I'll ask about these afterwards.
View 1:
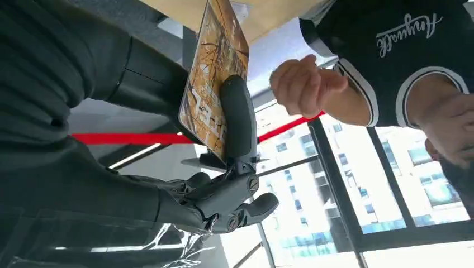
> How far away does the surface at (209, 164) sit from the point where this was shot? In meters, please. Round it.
1.3m.
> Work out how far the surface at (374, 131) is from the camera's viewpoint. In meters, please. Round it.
2.9m.
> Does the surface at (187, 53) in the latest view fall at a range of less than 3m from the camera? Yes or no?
Yes.
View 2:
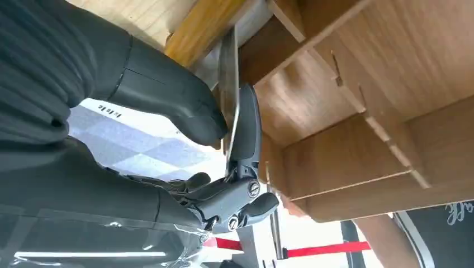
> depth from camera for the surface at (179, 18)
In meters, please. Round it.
0.2m.
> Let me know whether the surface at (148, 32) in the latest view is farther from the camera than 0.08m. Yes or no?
Yes.
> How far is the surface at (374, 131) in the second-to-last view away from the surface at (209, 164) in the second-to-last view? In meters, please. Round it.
2.4m.
